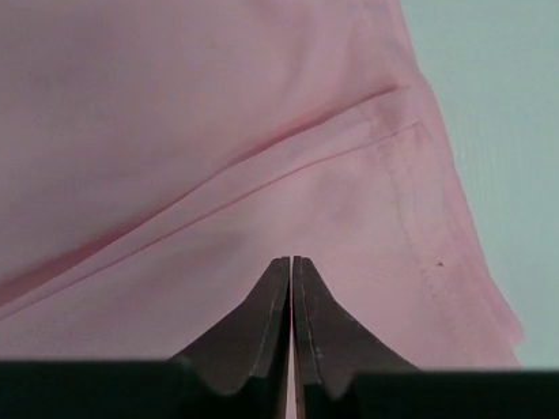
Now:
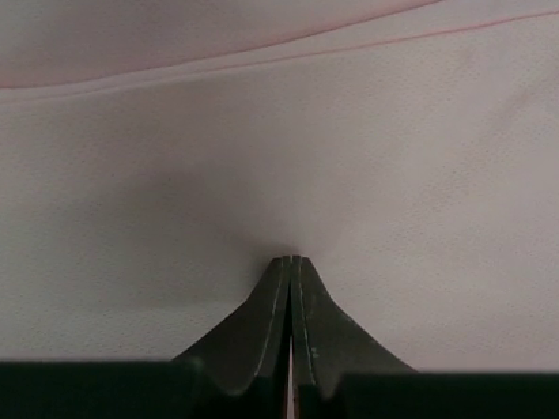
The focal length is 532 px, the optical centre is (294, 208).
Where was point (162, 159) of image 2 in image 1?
hidden
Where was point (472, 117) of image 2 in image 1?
hidden
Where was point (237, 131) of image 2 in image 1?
hidden
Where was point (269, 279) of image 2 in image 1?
on the gripper
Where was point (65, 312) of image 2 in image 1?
out of view
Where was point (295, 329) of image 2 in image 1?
on the gripper
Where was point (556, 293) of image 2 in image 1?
hidden
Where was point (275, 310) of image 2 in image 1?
on the gripper
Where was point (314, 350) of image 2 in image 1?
on the gripper
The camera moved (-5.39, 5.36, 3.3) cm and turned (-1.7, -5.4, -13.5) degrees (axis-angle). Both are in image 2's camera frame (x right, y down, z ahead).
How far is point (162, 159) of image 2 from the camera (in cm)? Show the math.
In image 1: hidden, so can't triangulate
Estimated depth ≈ 15.0 cm
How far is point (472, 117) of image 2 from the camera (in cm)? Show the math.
In image 1: hidden, so can't triangulate
Estimated depth ≈ 15.9 cm
